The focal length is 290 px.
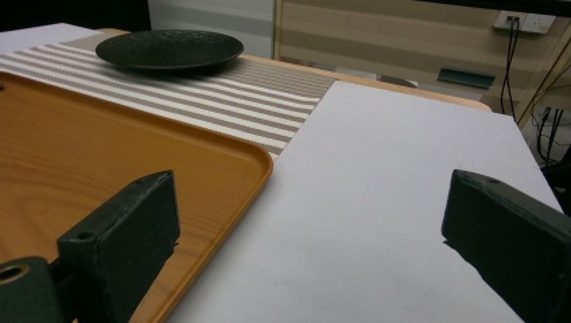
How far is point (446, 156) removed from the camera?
28.2 centimetres

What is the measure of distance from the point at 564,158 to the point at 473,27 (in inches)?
23.29

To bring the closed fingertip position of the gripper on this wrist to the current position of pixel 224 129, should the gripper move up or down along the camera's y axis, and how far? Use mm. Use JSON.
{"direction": "up", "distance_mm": 38}

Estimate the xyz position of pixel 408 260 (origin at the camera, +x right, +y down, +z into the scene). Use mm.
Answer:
(77, 62, 180)

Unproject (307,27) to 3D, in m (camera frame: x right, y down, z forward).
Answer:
(0.111, -0.649, 1.418)

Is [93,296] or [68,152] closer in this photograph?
[93,296]

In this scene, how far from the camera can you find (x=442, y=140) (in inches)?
12.11

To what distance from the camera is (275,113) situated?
32.8 cm

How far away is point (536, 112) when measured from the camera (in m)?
1.25

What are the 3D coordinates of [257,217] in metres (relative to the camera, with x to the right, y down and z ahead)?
(-0.018, 0.039, 0.201)

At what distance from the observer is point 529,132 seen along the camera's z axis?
4.305ft

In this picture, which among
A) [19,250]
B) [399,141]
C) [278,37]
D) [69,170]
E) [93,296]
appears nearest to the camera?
[93,296]

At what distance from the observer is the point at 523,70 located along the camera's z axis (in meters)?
1.17

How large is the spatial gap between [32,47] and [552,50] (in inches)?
62.09

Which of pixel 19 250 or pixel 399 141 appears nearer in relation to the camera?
pixel 19 250

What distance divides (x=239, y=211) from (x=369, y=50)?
1377 mm

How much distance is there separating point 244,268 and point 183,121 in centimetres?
18.3

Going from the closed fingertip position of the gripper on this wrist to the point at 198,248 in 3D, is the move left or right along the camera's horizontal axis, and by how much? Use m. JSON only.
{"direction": "left", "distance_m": 0.060}

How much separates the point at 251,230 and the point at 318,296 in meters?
0.06

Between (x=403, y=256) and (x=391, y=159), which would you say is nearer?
(x=403, y=256)

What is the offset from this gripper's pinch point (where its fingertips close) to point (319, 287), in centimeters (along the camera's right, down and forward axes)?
(1.0, 6.3, 4.9)

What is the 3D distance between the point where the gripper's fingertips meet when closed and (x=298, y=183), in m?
0.12

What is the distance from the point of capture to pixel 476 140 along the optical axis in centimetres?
31.3

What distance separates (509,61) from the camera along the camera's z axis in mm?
1154

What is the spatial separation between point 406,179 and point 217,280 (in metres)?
0.17

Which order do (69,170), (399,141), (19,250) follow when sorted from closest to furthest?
(19,250), (69,170), (399,141)

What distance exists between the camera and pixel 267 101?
1.156ft
